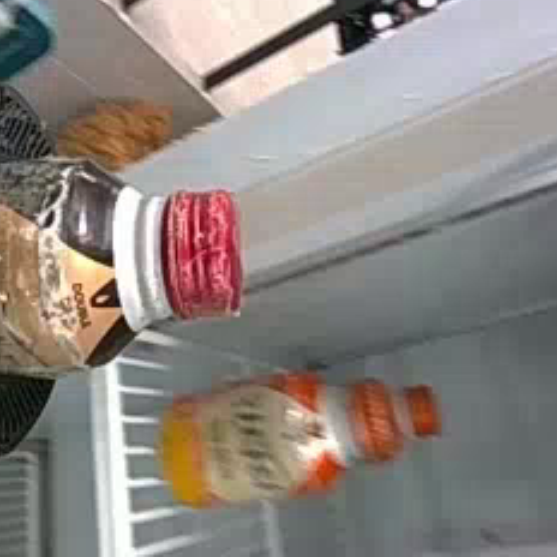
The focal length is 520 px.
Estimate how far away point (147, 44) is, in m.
1.080
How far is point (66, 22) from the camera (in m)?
1.003
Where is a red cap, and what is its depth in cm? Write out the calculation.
Pixel: (200, 243)
Opposite edges: (198, 194), (205, 316)
Apparent span = √((205 - 198)² + (316 - 194)²) = 122 px
True span ≈ 3.0 cm
Distance = focal length × true span / apparent span = 520 × 3.0 / 122 = 12.8 cm
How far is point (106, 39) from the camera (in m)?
1.053
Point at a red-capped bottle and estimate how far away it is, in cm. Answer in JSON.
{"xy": [6, 270], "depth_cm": 12.4}
